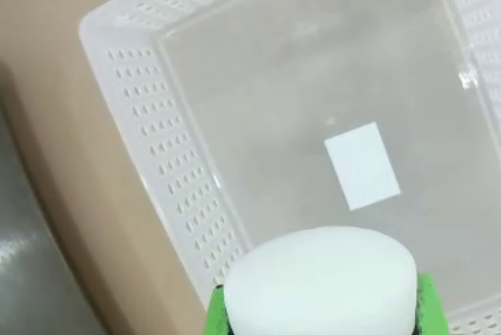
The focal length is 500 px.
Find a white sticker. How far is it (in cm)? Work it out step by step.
Pixel: (361, 166)
Edges: (349, 131), (375, 202)
Apparent span = √((375 − 349)² + (202 − 131)²) = 76 px
True span ≈ 5.0 cm
Distance from the camera = focal length × true span ÷ apparent span = 500 × 5.0 ÷ 76 = 32.9 cm
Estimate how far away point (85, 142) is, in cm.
32.9
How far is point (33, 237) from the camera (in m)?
0.345
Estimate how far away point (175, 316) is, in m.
0.359
